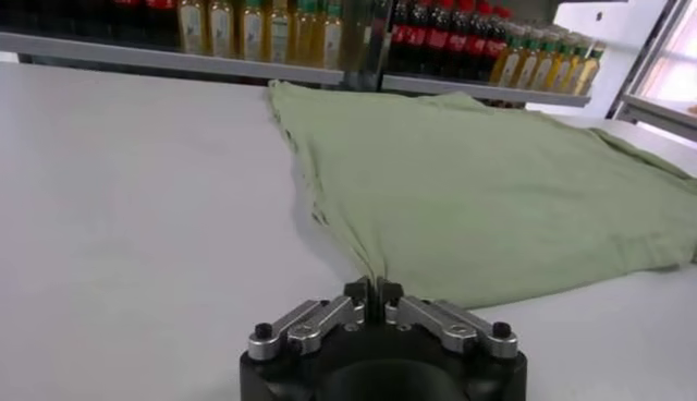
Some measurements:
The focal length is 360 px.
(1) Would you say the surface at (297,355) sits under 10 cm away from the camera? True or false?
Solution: False
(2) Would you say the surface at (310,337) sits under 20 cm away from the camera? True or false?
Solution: True
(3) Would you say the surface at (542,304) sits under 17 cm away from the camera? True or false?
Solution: False
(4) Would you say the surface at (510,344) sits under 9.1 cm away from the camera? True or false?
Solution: False
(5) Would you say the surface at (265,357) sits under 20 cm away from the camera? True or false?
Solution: True
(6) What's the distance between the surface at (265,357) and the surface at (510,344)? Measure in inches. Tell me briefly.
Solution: The Euclidean distance from the surface at (265,357) to the surface at (510,344) measures 4 in.
